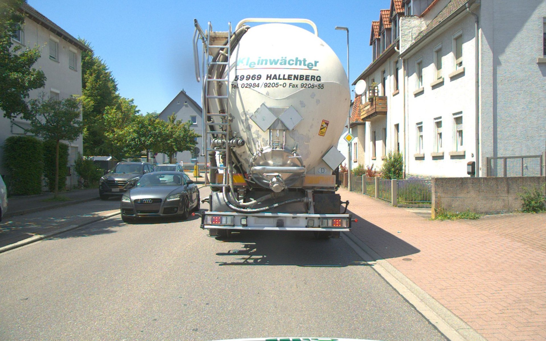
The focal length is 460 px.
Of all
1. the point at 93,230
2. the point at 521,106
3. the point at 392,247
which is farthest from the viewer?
the point at 521,106

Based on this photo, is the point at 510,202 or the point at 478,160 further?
the point at 478,160

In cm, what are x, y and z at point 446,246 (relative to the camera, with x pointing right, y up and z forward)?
(306, -135, 829)

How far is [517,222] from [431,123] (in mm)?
10796

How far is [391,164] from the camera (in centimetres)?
2465

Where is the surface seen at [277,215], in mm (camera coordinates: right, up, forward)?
(5, -689, 6988)

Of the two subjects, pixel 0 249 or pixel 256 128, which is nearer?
pixel 256 128

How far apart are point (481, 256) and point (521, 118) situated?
10.2 metres

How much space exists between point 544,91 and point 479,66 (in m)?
2.33

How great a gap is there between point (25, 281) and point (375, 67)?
26.5 m

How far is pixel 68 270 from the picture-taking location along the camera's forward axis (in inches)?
271

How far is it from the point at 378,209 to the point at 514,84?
6283 mm

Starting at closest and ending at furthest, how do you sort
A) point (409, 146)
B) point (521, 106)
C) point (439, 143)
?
point (521, 106)
point (439, 143)
point (409, 146)

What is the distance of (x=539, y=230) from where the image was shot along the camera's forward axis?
9.11 metres

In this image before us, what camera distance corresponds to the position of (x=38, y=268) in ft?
23.2

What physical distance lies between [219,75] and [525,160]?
500 inches

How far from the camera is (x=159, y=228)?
37.6 ft

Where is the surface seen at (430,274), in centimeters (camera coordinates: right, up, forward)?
(217, -144, 650)

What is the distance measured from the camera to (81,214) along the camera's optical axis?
14660 millimetres

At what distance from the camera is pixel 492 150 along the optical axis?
1568 centimetres

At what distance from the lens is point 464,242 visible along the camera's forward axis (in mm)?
8519

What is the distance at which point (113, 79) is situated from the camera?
174 ft

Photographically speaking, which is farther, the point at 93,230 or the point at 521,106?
the point at 521,106
